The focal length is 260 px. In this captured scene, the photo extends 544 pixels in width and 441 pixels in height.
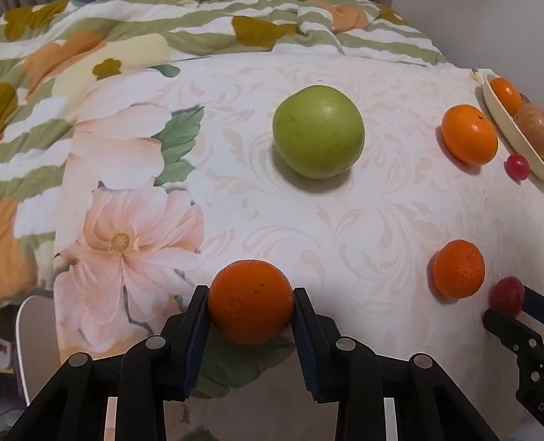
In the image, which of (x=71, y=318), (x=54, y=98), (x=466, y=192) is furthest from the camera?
(x=54, y=98)

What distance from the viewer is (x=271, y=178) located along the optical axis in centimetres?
15.8

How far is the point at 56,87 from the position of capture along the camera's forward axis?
377 mm

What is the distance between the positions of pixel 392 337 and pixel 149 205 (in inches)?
6.24

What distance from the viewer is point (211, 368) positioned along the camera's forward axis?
111 millimetres

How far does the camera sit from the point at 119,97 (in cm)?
17.5

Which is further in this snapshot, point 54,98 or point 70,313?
point 54,98

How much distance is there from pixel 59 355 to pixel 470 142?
1.035ft

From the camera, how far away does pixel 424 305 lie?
0.137 meters

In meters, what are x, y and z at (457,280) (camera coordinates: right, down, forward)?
(0.106, 0.033, 0.121)

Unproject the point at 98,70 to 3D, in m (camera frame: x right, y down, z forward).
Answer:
(-0.358, -0.322, 0.401)

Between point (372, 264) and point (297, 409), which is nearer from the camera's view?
point (297, 409)

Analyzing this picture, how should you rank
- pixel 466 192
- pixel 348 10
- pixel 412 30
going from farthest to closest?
pixel 412 30 → pixel 348 10 → pixel 466 192

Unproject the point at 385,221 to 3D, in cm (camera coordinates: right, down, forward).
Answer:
(7.2, 0.0, 15.6)

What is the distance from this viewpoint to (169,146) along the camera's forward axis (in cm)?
16.0

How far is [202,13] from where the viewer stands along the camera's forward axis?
0.520 meters

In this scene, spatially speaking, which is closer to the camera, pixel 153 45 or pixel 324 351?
pixel 324 351

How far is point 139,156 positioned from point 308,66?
0.171 m

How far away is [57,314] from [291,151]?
155 mm

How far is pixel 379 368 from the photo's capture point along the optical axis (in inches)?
2.53

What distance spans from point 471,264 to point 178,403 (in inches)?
6.88

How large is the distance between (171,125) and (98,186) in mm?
66

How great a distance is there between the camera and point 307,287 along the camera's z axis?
13.5cm
